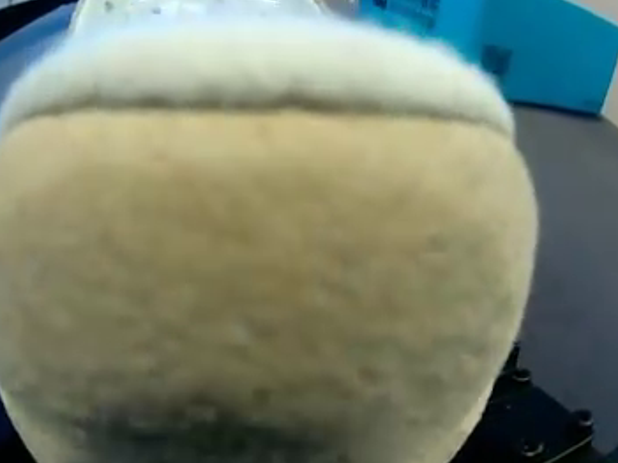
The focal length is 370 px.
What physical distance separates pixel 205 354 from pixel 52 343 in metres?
0.02

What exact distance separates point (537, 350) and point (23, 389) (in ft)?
0.60

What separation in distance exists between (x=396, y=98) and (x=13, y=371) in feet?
0.20

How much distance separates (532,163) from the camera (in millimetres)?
271

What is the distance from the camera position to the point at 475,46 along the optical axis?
1.057 ft

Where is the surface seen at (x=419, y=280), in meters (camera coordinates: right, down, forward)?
(0.012, 0.006, 0.040)

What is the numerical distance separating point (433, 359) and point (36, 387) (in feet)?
0.17

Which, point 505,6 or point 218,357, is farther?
point 505,6

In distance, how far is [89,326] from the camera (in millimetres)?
35

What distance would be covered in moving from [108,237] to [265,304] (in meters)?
0.02

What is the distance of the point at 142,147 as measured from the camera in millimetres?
34

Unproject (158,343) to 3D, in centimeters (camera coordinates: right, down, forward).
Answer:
(-1.6, 1.2, 3.6)

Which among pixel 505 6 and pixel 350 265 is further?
pixel 505 6

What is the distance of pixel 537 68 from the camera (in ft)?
1.14

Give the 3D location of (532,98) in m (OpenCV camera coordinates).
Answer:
(0.280, -0.146, 0.375)

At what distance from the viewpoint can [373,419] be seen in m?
0.04

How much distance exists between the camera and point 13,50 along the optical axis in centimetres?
36.4

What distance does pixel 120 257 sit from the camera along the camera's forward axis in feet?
0.11

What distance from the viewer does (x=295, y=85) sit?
0.124 ft

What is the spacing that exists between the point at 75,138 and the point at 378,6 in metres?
0.60
